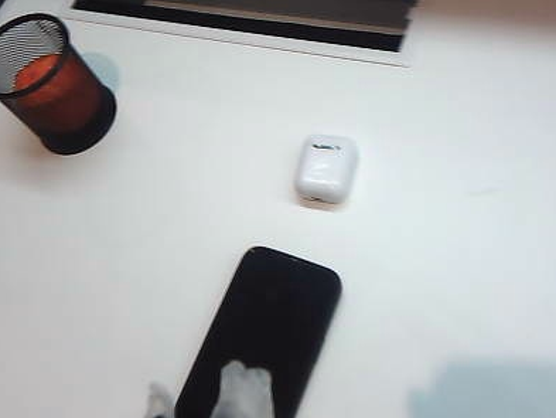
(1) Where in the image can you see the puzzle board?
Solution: can't see any puzzle board
